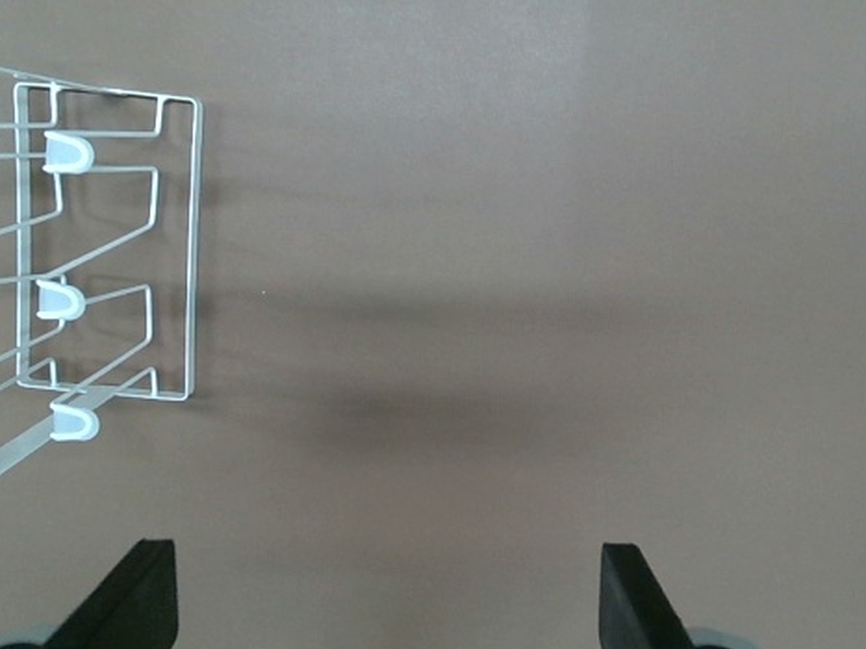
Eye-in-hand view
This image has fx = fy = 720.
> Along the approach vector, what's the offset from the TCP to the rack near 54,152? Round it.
Something like 22 centimeters.
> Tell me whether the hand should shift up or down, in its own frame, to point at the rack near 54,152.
Move the gripper up.
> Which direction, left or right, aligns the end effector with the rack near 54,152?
Left, that's it.
